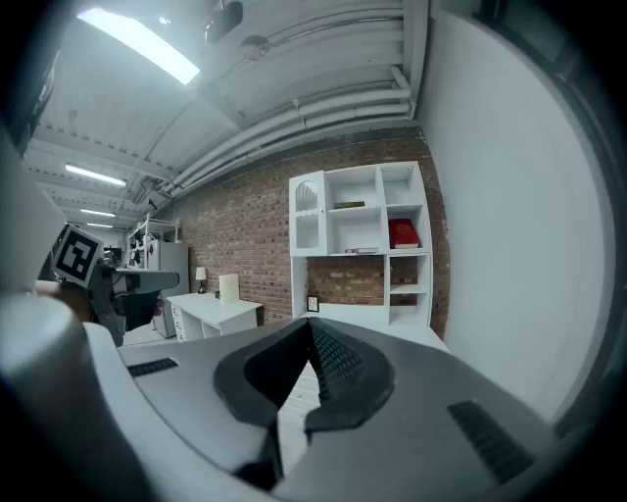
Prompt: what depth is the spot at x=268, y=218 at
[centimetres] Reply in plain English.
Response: The spot at x=268, y=218 has a depth from the camera of 158.2cm.

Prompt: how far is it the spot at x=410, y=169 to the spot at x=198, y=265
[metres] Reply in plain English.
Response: The direct distance between the spot at x=410, y=169 and the spot at x=198, y=265 works out to 2.894m.

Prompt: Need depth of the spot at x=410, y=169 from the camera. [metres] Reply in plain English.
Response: Relative to the camera, the spot at x=410, y=169 sits at a depth of 0.907m.

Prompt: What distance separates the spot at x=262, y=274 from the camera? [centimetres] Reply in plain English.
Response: The z-distance from the camera to the spot at x=262, y=274 is 157.6cm.

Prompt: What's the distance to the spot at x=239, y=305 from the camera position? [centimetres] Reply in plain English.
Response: Relative to the camera, the spot at x=239, y=305 sits at a depth of 145.6cm.

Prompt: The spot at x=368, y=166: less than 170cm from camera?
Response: yes

